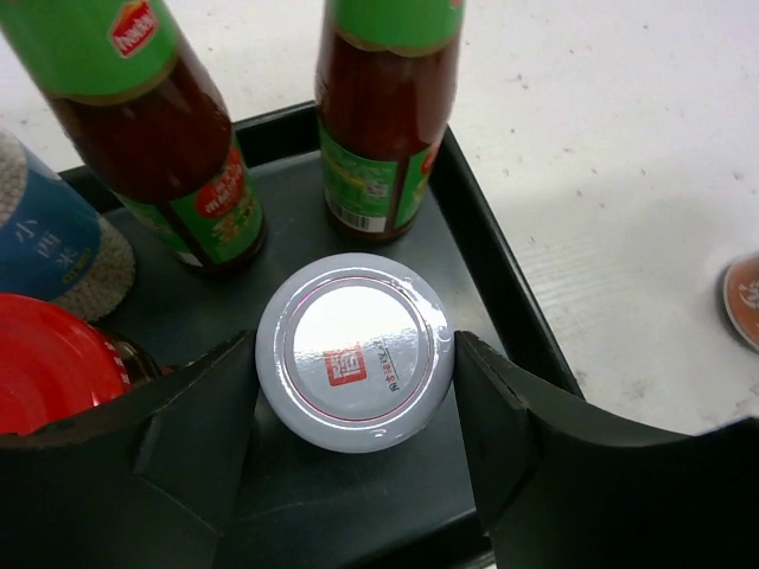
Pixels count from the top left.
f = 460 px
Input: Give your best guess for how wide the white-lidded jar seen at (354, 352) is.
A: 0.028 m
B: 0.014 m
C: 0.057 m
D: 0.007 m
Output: C
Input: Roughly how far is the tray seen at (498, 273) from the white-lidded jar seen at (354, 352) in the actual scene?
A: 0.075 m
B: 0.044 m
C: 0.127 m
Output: C
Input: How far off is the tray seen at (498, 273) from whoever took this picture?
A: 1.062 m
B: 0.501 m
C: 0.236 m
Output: C
